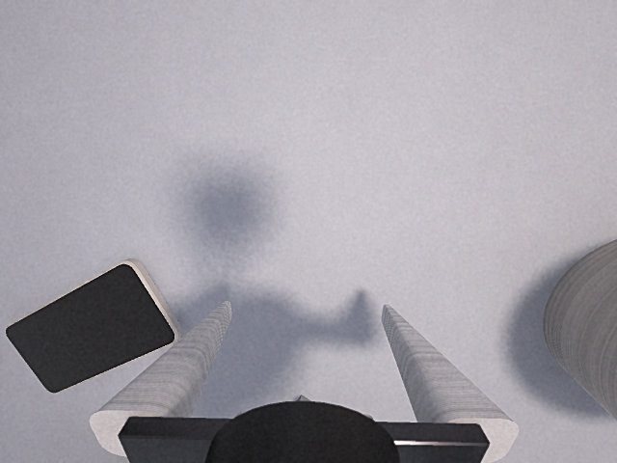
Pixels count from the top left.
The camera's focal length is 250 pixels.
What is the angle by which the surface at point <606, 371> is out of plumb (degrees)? 2
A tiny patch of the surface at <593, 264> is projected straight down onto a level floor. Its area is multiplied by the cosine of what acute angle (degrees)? 86
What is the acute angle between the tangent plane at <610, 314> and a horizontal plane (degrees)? 87
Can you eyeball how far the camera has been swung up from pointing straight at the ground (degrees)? 15
